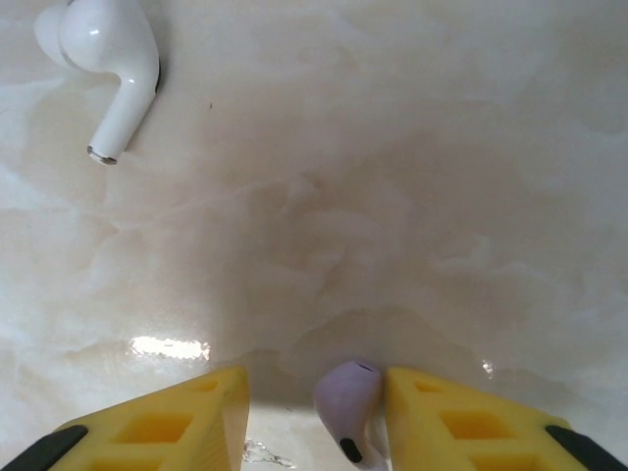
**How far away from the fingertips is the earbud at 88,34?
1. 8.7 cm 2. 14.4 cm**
1.

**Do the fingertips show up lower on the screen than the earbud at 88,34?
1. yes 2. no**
1.

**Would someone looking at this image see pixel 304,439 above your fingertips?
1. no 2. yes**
1.

